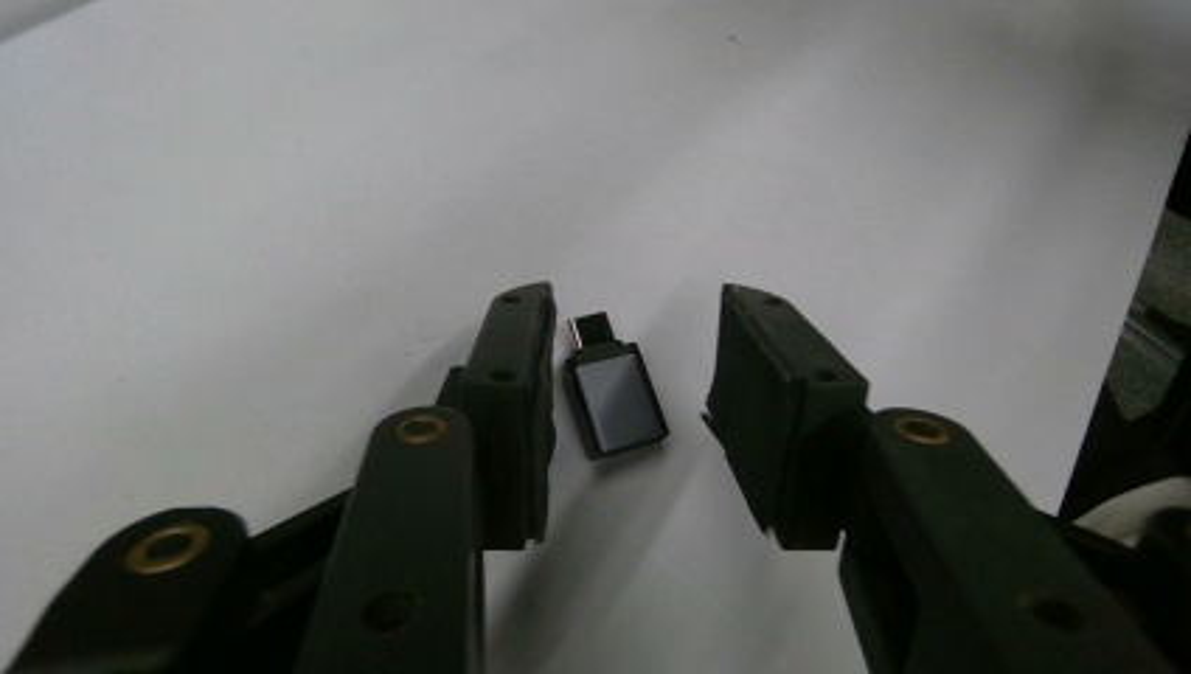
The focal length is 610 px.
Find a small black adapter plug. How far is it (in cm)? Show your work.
Position in the image: (613, 405)
Endpoints: (589, 315), (628, 449)
Span in pixels = sqrt((628 - 589)^2 + (449 - 315)^2) = 140 px
Actual span: about 2.7 cm
Distance = focal length * actual span / span in pixels = 610 * 2.7 / 140 = 11.8 cm
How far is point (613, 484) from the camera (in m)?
0.111
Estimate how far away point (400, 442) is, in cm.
6.2
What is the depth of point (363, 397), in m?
0.108
